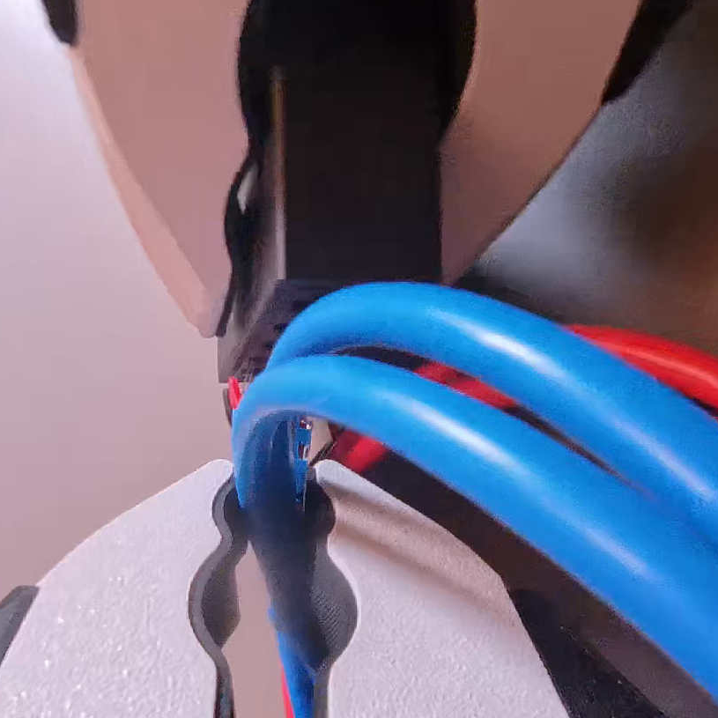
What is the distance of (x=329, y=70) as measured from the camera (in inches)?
4.19

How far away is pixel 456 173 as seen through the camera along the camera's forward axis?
12.1 cm

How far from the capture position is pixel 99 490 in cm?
21.2

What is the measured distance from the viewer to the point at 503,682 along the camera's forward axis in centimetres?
7.7

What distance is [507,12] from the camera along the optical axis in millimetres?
108

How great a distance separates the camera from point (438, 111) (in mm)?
110

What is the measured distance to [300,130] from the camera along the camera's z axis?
0.340ft
